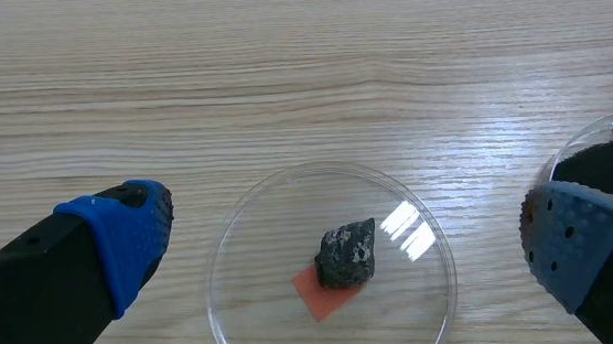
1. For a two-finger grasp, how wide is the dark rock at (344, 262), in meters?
0.019m.
